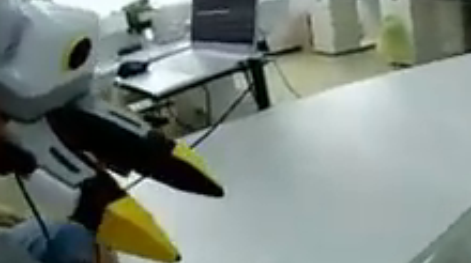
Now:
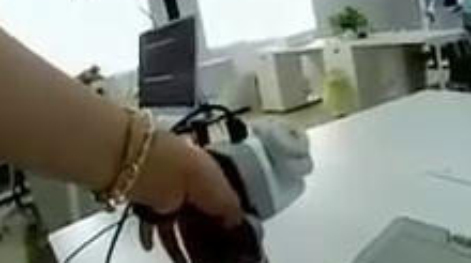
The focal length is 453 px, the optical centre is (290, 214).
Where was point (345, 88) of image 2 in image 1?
[400, 36]
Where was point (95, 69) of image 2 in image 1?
[144, 0]
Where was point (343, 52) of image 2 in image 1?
[400, 0]
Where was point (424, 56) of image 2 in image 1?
out of view
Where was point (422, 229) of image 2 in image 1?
out of view
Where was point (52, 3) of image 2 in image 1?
out of view
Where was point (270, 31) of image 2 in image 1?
out of view
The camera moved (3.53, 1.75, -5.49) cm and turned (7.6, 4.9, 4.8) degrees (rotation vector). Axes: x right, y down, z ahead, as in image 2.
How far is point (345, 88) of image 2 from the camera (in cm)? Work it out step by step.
In image 1: (400, 36)
Lens distortion: too large to triangulate
Depth by eye ≈ 435.3 cm
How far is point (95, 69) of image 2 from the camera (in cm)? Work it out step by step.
In image 1: (144, 0)
Lens distortion: too large to triangulate
Depth by eye ≈ 296.2 cm
